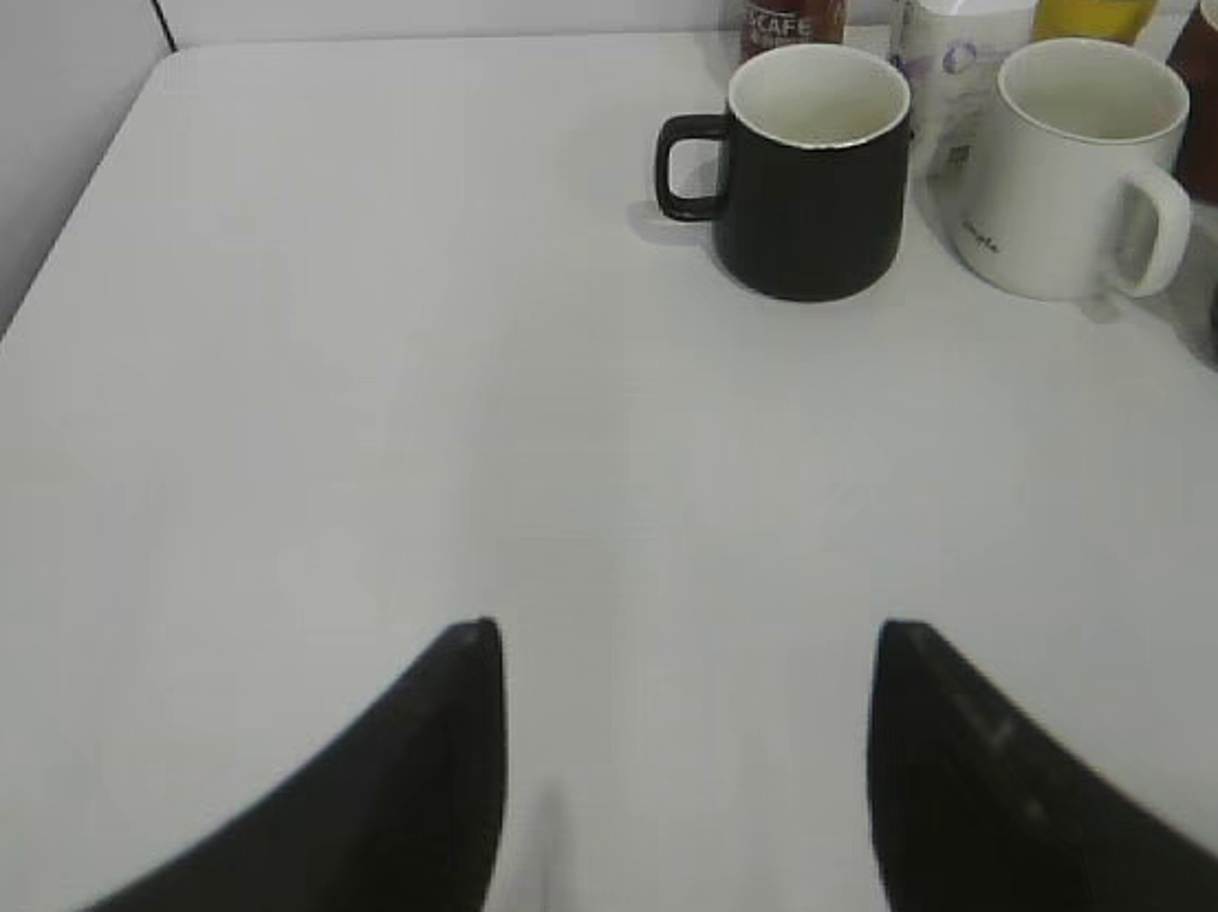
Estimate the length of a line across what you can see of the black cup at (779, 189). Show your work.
Physical size ~ 11.7 cm
Edges: (771, 298), (790, 45)
Apparent size = sqrt((790 - 771)**2 + (298 - 45)**2) = 254 px
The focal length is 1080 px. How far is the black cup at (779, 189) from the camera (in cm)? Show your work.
Distance = focal length * physical size / apparent size = 1080 * 11.7 / 254 = 49.7 cm
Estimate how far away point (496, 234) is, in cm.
54.2
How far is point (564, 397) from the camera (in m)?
0.465
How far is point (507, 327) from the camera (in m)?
0.496
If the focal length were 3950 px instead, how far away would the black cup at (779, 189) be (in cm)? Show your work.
Distance = focal length * physical size / apparent size = 3950 * 11.7 / 254 = 181.9 cm
